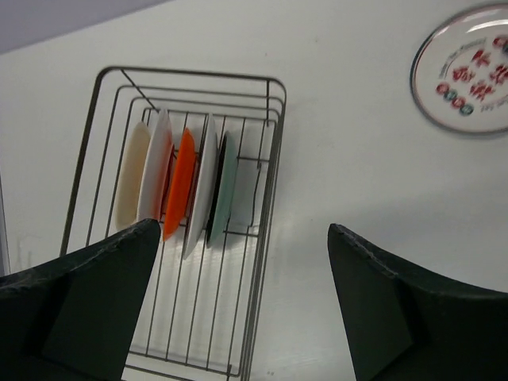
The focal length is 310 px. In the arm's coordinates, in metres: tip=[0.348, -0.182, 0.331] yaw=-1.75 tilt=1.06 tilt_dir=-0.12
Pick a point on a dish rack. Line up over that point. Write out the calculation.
Dish rack: at (262, 198)
Going straight down, the gripper lands at: (273, 240)
Offset right in the image ≈ -0.016 m
Offset up in the image ≈ 0.061 m
Image right, in the arm's axes = (cos(yaw), sin(yaw)) = (cos(-1.75), sin(-1.75)) = (-0.178, -0.984)
Image up, in the arm's axes = (-sin(yaw), cos(yaw)) = (0.984, -0.178)
Move = offset right × image right + offset up × image up = -0.016 × (-0.178, -0.984) + 0.061 × (0.984, -0.178) = (0.063, 0.005) m
New position = tip + move = (0.348, -0.182) + (0.063, 0.005) = (0.411, -0.177) m
Distance to move = √(0.063² + 0.005²) = 0.063 m
Lined up before the move (within 0.02 m)? 0.063 ≥ 0.02, so no
